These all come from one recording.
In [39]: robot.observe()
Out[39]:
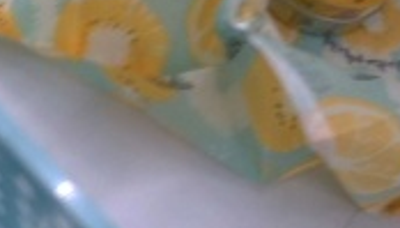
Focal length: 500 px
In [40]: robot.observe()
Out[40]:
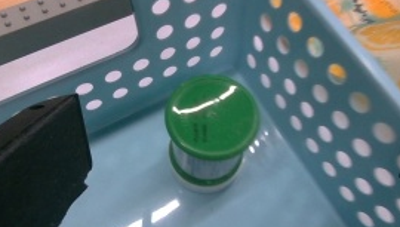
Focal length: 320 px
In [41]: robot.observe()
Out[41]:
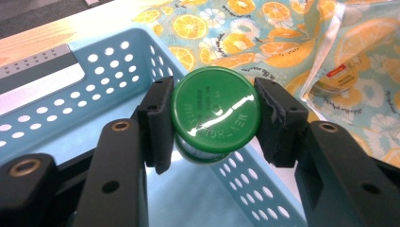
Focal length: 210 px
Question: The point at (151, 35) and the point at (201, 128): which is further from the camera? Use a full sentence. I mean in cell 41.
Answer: For the point at (151, 35) versus the point at (201, 128), the deeper object is the point at (151, 35).

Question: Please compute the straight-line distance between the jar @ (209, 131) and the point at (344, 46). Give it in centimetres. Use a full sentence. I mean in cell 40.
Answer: Measured in 3D, the distance from the jar @ (209, 131) to the point at (344, 46) is 6.2 cm.

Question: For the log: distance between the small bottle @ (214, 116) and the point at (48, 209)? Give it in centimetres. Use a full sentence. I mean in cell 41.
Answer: The distance of the small bottle @ (214, 116) from the point at (48, 209) is about 5.9 cm.

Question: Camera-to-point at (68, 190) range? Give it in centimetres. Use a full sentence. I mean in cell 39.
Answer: Looking through the camera, the point at (68, 190) is about 11.4 cm away.

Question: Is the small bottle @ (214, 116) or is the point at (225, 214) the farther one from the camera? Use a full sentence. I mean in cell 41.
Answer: Ranking the small bottle @ (214, 116) and the point at (225, 214) by depth, the farther comes out as the point at (225, 214).

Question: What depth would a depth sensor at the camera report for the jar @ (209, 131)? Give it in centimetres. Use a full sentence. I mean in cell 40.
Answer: Relative to the camera, the jar @ (209, 131) sits at a depth of 13.2 cm.

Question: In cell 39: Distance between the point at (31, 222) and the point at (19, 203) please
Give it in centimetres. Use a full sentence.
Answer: A string stretched from the point at (31, 222) to the point at (19, 203) would measure 0.8 cm.

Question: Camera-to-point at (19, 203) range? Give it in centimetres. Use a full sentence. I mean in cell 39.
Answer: Relative to the camera, the point at (19, 203) sits at a depth of 13.9 cm.

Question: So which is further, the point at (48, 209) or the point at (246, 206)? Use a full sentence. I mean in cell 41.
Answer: Of the point at (48, 209) and the point at (246, 206), the more distant from the viewpoint is the point at (246, 206).

